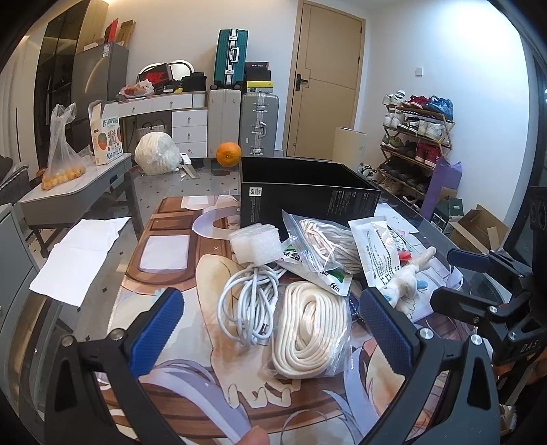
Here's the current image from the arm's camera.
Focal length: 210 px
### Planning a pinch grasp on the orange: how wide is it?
6.3 centimetres.

